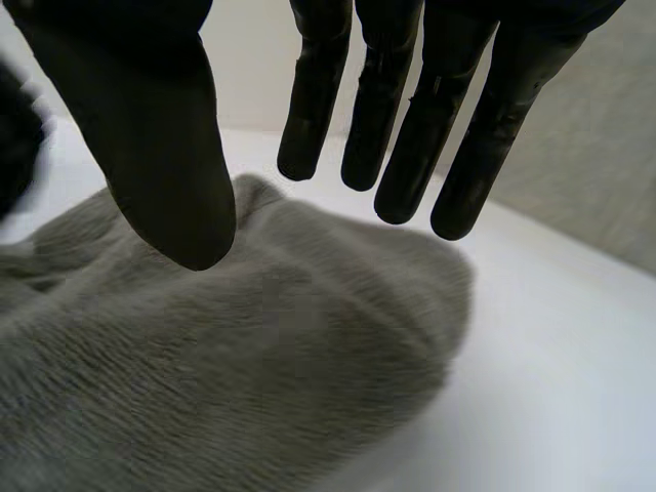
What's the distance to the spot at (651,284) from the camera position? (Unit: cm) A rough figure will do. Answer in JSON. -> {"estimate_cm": 51}
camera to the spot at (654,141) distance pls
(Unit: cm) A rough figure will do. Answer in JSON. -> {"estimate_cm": 53}
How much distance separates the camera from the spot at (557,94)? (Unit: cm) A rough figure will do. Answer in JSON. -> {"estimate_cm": 61}
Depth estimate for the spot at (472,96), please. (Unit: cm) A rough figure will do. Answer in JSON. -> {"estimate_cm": 72}
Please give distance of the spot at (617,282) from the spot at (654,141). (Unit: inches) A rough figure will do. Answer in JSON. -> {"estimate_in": 8}
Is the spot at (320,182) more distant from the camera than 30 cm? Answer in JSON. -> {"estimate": true}
